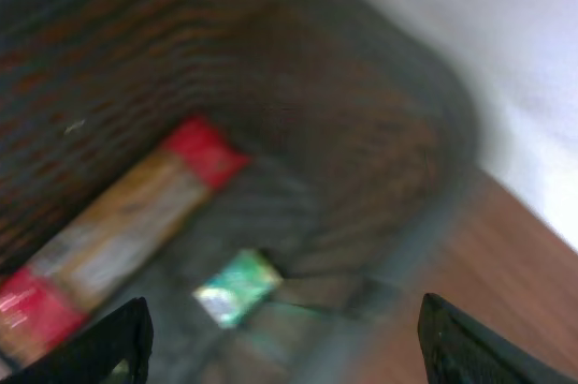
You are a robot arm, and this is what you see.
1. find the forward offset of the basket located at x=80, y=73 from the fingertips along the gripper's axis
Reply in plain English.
Roughly 22.5 cm.
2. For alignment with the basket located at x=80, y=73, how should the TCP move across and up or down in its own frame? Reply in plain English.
Shift 17.0 cm left and 3.5 cm up.
